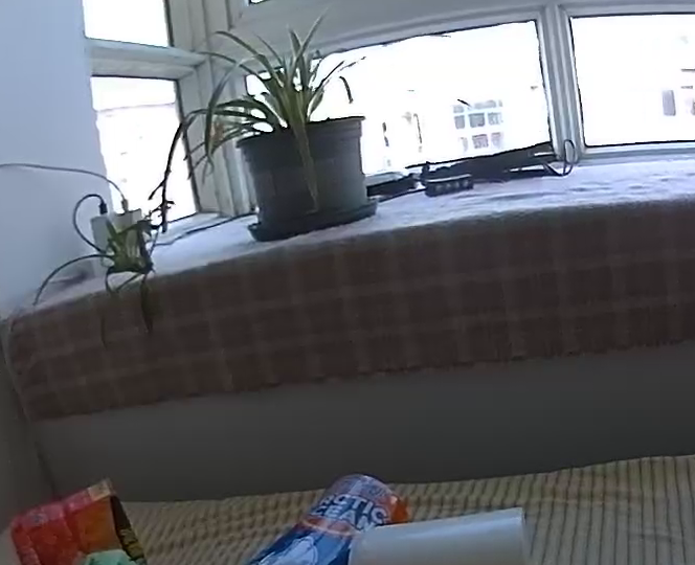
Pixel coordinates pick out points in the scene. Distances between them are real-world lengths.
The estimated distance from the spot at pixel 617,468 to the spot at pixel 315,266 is 0.311 metres.
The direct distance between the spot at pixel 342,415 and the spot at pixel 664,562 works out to 0.342 metres.
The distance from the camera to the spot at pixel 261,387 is 0.623 metres.
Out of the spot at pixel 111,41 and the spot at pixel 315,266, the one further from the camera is the spot at pixel 111,41.
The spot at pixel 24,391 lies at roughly 0.710 metres from the camera.
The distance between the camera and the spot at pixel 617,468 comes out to 0.431 metres.
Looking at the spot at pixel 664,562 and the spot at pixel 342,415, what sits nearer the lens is the spot at pixel 664,562.
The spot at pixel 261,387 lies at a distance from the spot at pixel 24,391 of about 0.326 metres.
